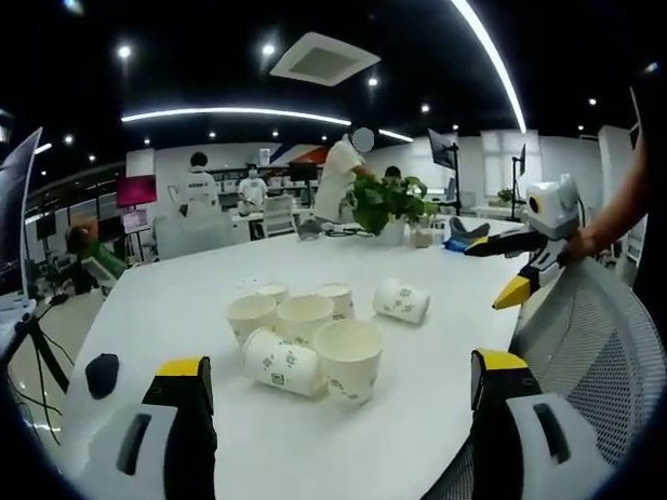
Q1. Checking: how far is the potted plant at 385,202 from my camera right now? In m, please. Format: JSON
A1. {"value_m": 0.835}

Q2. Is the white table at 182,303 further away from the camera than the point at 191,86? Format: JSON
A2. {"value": false}

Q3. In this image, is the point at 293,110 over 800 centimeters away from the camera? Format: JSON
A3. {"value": false}

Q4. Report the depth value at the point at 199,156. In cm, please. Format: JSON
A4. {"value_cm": 207.4}

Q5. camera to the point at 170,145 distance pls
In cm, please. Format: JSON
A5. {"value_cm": 368.2}

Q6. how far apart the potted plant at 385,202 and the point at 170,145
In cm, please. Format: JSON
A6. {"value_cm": 519.9}

